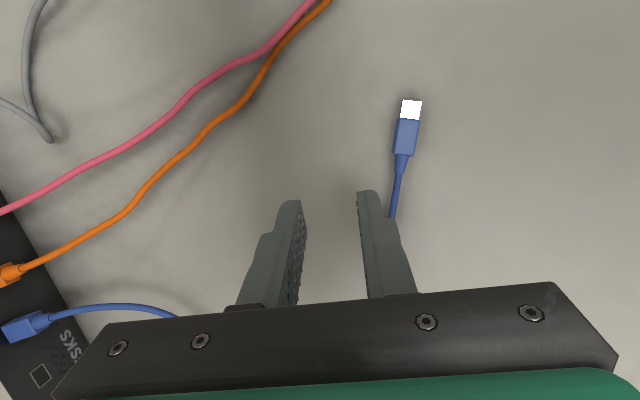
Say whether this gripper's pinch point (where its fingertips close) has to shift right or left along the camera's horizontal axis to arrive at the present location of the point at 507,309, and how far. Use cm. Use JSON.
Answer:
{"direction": "right", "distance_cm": 3.3}

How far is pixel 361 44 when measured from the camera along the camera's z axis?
209 mm

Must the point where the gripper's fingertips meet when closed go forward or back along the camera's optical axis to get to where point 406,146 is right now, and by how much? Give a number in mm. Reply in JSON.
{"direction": "forward", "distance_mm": 45}

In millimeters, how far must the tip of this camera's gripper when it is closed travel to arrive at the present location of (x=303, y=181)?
74

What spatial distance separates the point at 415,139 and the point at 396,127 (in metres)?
0.01

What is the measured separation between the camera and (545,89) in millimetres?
205

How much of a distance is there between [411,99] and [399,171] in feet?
0.15

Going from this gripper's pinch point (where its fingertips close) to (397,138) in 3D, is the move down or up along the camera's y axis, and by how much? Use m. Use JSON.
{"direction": "up", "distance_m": 0.046}

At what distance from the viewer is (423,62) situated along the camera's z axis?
208mm

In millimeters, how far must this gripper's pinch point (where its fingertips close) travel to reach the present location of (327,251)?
86

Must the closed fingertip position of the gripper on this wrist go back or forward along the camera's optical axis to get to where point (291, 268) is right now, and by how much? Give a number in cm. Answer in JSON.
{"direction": "back", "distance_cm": 4.2}

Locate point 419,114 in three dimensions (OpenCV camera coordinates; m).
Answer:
(0.064, -0.055, 0.206)

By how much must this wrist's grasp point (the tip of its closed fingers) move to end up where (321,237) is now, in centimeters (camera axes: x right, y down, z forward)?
(-0.5, 2.2, 7.8)

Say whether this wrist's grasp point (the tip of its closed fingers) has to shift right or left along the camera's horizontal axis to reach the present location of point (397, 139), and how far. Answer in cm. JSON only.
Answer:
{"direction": "right", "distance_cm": 4.5}

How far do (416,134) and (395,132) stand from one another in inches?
0.53

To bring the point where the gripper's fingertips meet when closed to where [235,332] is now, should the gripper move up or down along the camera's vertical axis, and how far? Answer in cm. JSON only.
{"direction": "down", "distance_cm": 2.4}

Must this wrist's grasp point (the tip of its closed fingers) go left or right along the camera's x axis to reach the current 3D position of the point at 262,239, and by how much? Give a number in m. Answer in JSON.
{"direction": "left", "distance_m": 0.029}

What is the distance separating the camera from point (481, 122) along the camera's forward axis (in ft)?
0.70

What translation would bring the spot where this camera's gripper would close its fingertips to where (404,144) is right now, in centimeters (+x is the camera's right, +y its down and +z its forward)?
(5.0, -4.2, 4.5)

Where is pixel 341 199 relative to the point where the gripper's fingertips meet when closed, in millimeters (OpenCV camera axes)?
(10, -7, 69)
